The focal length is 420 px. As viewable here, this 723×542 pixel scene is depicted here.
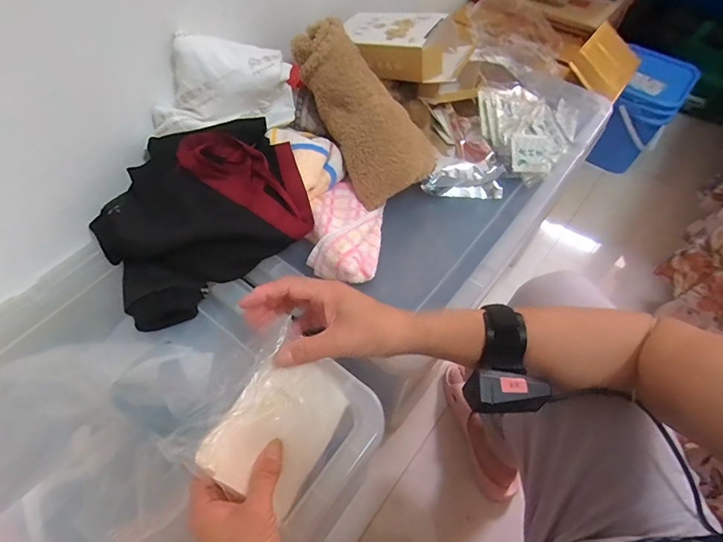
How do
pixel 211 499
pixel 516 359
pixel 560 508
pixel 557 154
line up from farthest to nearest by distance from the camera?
pixel 557 154 → pixel 560 508 → pixel 516 359 → pixel 211 499

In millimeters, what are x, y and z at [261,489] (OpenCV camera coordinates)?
(-78, 171, 325)

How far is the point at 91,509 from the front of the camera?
43.0cm

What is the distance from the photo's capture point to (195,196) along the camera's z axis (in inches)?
21.09

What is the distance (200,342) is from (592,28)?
1129mm

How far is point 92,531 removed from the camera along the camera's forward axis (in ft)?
1.373

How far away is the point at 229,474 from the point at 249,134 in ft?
1.401

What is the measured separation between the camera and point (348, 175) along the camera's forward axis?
618 mm

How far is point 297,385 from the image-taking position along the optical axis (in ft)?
1.239

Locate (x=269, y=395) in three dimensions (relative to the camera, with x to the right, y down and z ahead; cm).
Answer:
(-8.0, 10.8, 36.1)

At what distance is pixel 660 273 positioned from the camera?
870 millimetres

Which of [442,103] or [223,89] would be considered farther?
[442,103]

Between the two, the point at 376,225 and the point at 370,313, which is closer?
the point at 370,313

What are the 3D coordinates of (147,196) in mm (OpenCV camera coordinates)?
(-273, -96, 531)

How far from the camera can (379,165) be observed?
56.2 cm

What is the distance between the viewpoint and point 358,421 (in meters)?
0.460

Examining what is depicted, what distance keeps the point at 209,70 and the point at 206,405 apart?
420mm

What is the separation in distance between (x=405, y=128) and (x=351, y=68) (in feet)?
0.367

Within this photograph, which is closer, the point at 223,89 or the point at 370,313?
the point at 370,313

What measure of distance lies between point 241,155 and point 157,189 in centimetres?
11.5

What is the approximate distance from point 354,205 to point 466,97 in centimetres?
29.8

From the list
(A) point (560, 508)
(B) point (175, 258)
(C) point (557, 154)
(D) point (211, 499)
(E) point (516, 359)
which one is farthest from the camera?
(C) point (557, 154)

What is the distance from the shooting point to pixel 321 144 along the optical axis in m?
0.586
